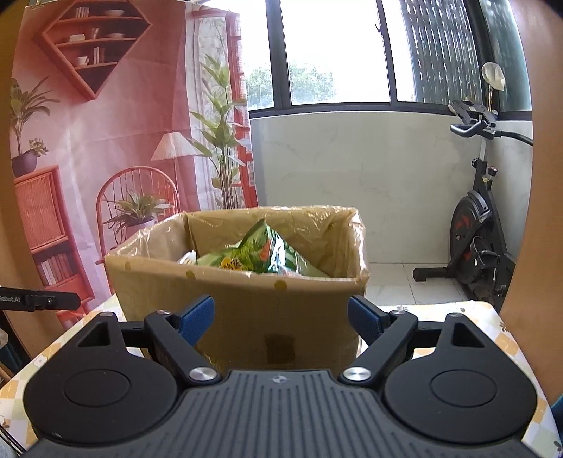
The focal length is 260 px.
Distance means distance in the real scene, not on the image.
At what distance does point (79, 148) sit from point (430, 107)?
1.890 metres

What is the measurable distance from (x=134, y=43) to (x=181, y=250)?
107.5 cm

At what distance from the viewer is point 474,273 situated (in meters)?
1.037

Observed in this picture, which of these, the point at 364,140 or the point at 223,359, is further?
the point at 364,140

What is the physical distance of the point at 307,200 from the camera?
167.4 centimetres

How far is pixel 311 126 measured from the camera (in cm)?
151.2

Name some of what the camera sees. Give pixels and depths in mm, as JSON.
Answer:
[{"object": "box", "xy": [242, 303], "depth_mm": 227}, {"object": "green bag", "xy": [260, 254], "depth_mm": 318}]

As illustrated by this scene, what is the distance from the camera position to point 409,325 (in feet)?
0.259

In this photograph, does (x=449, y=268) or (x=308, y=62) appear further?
(x=308, y=62)

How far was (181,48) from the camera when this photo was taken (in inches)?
38.82

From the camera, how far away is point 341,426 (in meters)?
0.039

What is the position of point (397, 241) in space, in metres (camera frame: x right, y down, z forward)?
(0.776, 0.049, 1.601)

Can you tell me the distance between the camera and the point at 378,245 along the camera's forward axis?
164.6 centimetres

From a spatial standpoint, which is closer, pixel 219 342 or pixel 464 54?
pixel 219 342

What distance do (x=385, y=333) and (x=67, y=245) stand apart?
1.139 meters

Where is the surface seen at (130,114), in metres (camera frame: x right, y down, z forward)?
(-0.632, -0.512, 0.909)

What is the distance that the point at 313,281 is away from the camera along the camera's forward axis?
0.207 metres

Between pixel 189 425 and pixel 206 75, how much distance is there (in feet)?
4.706
